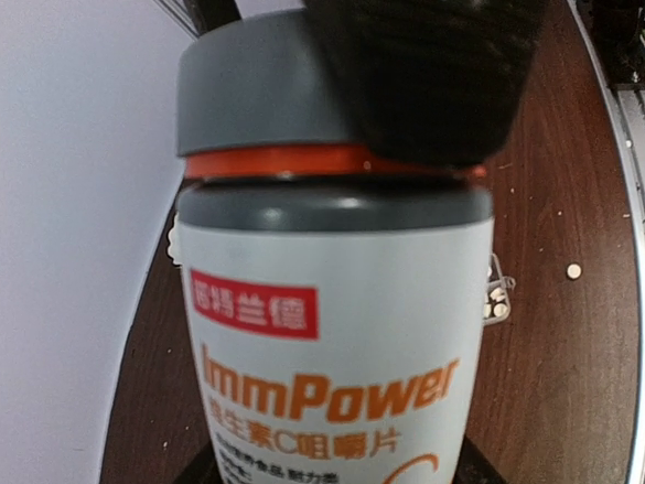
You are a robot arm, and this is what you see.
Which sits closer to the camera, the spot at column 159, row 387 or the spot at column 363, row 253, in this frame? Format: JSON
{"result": "spot at column 363, row 253"}
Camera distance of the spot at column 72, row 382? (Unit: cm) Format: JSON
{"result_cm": 50.2}
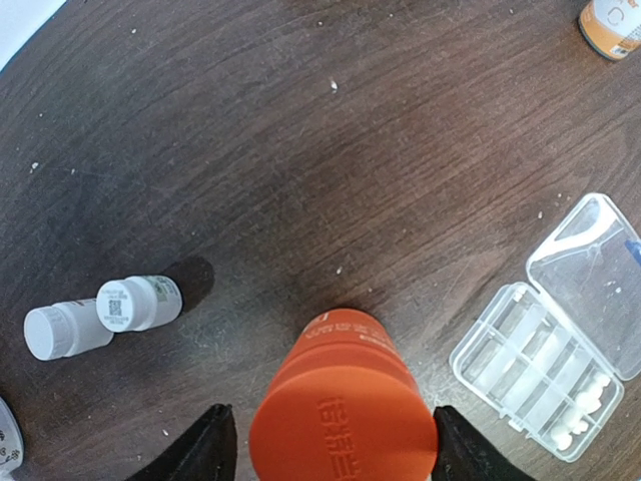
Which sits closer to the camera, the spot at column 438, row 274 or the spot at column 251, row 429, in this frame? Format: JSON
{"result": "spot at column 251, row 429"}
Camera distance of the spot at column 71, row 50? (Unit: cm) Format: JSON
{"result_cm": 20.7}
